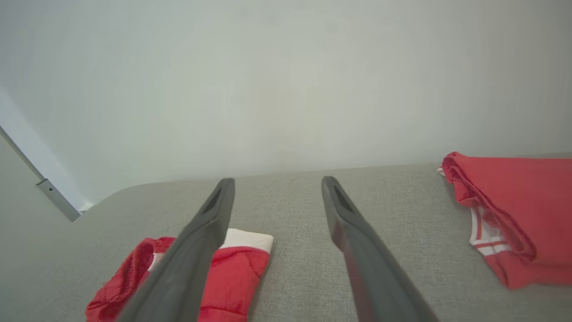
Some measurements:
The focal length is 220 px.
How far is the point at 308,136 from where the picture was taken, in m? 0.550 m
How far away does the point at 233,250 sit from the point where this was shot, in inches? 9.5 in
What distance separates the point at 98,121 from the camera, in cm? 72.2 cm
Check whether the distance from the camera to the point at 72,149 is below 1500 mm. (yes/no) Yes
